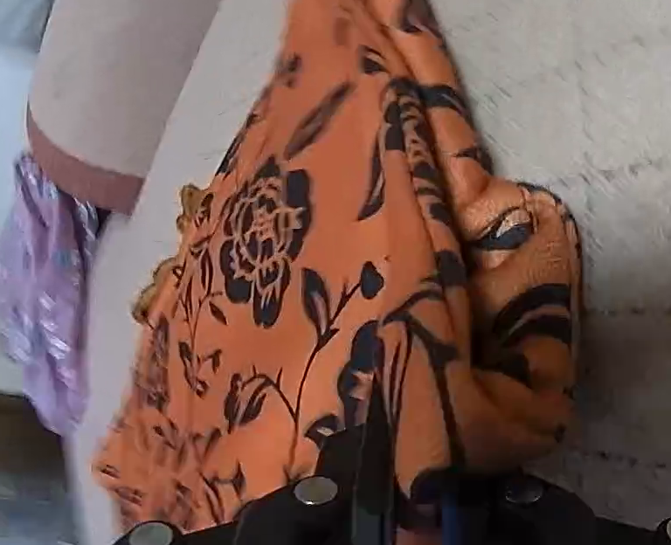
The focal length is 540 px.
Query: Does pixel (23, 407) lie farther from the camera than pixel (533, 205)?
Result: yes
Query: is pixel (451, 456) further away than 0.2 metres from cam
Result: no
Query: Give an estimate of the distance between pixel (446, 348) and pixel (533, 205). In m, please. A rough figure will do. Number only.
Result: 0.04
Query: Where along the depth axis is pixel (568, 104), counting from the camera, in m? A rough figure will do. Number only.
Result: 0.13
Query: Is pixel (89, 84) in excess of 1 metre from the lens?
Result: no
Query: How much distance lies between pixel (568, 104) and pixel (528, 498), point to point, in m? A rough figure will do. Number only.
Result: 0.10
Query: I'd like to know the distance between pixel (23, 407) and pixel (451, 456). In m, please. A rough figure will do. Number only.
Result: 1.55
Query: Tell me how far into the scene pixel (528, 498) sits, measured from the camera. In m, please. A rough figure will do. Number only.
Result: 0.08
